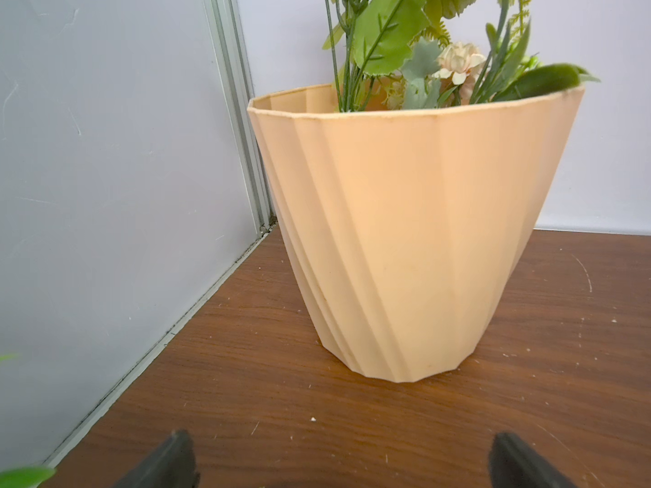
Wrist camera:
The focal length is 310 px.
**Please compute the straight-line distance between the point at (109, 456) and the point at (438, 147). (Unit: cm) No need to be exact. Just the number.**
28

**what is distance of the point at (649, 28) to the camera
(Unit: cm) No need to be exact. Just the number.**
32

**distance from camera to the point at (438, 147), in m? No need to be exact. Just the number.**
0.13

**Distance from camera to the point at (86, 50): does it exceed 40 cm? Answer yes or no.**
No.

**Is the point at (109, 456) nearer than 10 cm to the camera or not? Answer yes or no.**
No.

